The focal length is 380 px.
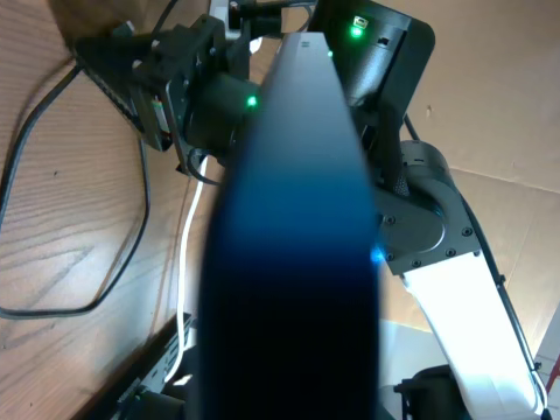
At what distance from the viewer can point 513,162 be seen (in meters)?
0.814

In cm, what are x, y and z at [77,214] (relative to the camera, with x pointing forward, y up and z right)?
(32.8, -0.3, -17.0)

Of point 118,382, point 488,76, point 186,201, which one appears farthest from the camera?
point 488,76

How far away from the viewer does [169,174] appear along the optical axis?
0.481 m

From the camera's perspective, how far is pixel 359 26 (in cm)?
18.8

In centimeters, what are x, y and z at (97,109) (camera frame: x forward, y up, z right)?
(31.9, 8.3, -14.9)

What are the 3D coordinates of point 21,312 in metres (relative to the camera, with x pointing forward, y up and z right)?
(0.292, -0.076, -0.192)

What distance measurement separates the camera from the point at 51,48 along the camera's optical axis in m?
0.257

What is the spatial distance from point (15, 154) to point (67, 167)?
0.052 m

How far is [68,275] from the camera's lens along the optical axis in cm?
33.7

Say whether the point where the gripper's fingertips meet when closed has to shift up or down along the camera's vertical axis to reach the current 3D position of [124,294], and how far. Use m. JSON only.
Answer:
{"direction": "down", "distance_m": 0.064}

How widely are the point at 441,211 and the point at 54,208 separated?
0.279m

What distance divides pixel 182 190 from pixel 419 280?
38.3 centimetres

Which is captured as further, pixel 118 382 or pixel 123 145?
pixel 118 382

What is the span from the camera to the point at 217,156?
254 millimetres

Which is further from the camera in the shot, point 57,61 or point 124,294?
point 124,294

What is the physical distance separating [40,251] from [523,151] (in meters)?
0.896

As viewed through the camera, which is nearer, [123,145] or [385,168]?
[385,168]

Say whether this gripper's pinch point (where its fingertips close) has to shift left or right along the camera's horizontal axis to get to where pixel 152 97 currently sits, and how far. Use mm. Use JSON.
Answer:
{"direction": "left", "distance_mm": 79}

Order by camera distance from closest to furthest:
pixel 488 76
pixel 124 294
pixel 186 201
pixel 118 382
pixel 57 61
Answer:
1. pixel 57 61
2. pixel 124 294
3. pixel 118 382
4. pixel 186 201
5. pixel 488 76

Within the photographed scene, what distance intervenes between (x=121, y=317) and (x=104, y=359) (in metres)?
0.048

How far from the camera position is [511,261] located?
0.857 m

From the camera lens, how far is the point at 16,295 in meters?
0.284

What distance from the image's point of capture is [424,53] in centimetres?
19.5

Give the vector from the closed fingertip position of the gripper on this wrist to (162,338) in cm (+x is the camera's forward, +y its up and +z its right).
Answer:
(48.5, -16.1, -18.0)

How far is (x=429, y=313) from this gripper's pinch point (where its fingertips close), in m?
0.185

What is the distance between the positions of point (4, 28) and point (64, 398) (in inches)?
12.94
